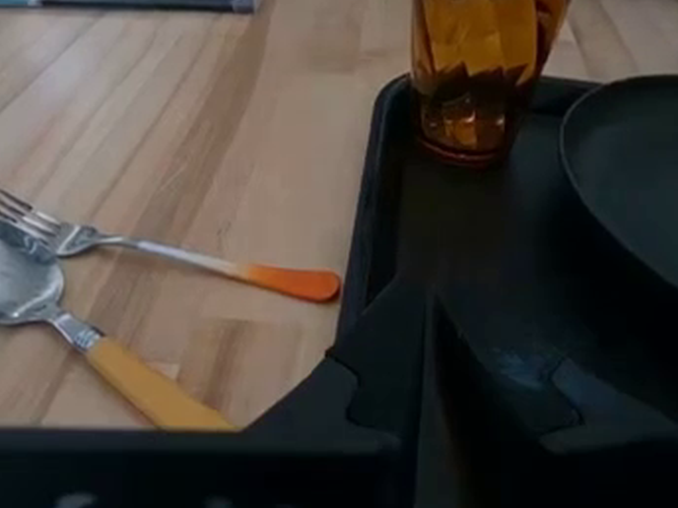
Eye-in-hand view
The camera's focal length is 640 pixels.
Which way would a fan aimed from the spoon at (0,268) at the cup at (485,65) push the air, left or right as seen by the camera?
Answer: right
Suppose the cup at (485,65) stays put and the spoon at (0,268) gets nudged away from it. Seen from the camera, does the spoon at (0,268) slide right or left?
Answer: left
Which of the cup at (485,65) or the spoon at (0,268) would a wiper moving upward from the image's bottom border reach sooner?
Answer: the spoon
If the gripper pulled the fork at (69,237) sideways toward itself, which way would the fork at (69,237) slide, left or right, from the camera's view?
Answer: right
